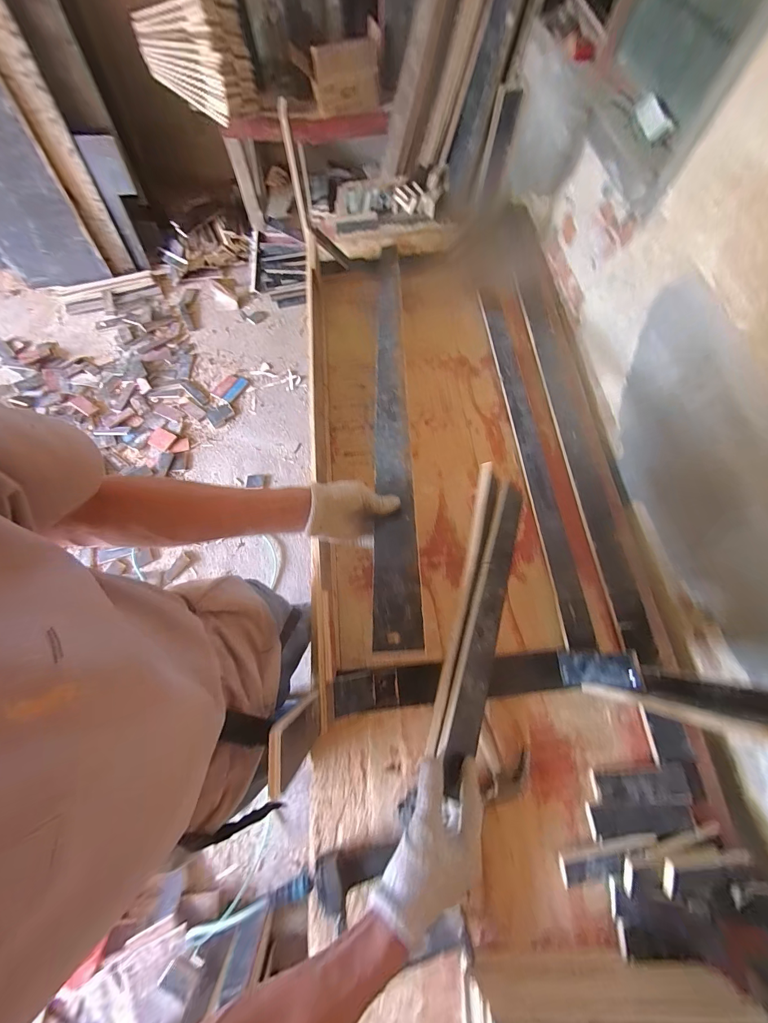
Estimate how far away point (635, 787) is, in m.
0.627
